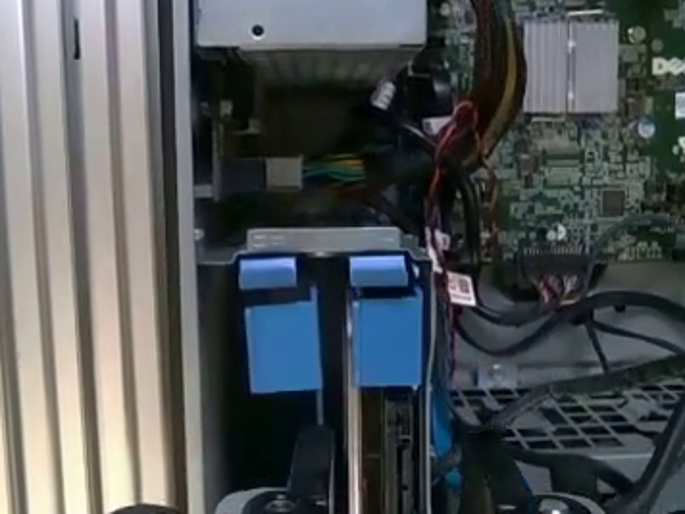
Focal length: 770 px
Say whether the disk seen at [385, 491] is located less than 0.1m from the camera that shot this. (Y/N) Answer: N
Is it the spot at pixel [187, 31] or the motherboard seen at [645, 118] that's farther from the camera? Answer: motherboard seen at [645, 118]
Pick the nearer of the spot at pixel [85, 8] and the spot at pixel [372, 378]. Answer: spot at pixel [372, 378]
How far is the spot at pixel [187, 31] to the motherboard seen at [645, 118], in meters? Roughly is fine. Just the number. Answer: 0.24
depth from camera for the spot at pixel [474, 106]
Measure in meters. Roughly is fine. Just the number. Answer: 0.30
